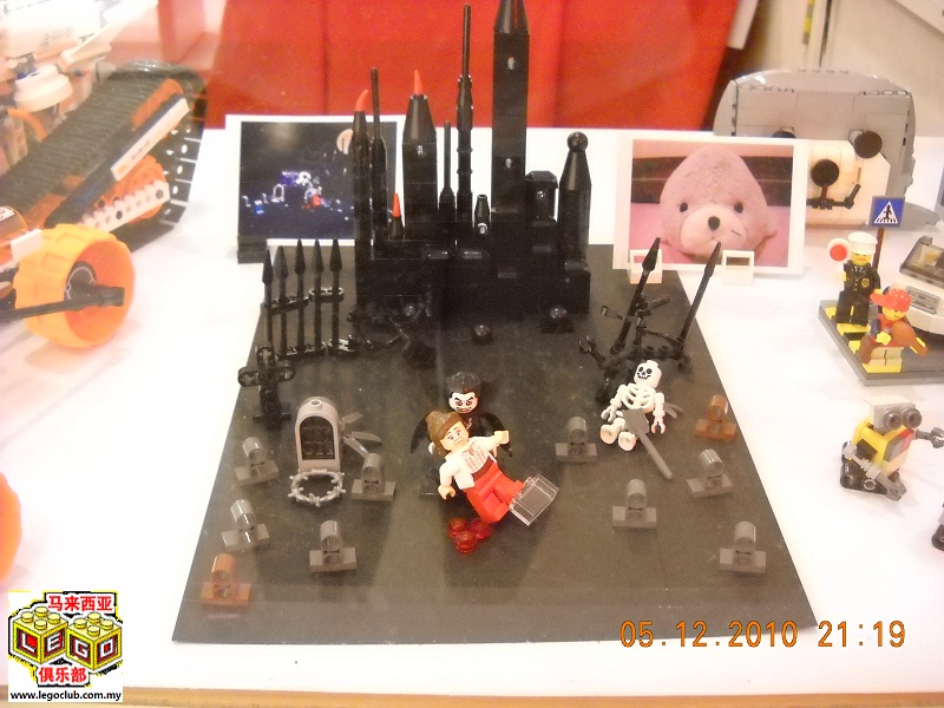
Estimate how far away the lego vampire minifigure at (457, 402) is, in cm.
41.6
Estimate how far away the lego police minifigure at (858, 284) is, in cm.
51.8
